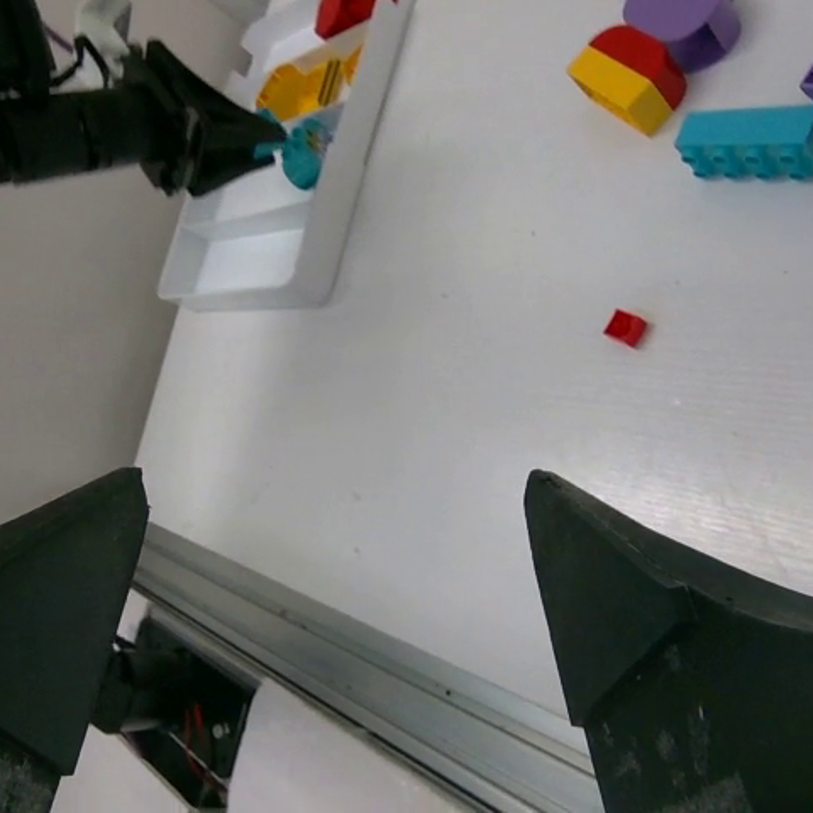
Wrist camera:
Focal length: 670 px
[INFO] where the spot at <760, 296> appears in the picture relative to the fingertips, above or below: above
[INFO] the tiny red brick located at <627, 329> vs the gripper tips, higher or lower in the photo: higher
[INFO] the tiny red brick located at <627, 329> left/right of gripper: right
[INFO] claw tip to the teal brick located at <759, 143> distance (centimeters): 29
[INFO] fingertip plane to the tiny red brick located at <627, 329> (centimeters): 18
